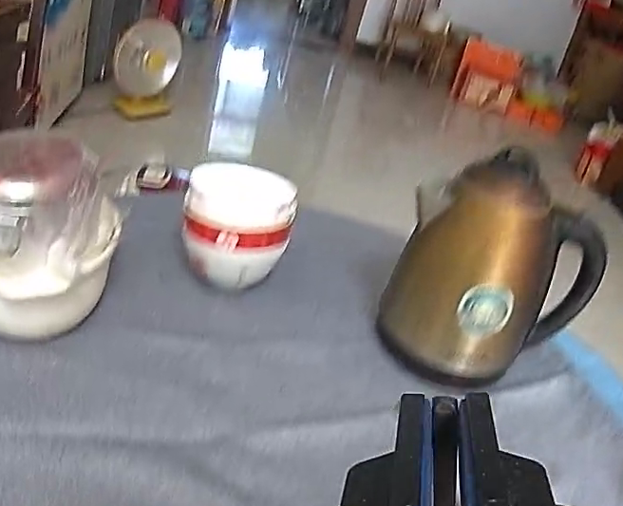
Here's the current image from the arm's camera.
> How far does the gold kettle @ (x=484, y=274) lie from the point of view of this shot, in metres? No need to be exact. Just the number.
0.51
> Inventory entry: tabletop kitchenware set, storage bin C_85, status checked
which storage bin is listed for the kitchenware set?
The kitchenware set is listed in storage bin C_85.
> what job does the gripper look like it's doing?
It looks like it's handling or tidying items on the table, but the exact task isn't clear from this one frame.
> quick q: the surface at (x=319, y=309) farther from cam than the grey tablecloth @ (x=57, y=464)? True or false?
True.
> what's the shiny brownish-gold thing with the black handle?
An electric-style kettle
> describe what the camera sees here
A tabletop covered in grey cloth with household kitchen items on it, the tips of a dark gripper at the bottom edge, and a room with a shiny floor behind.
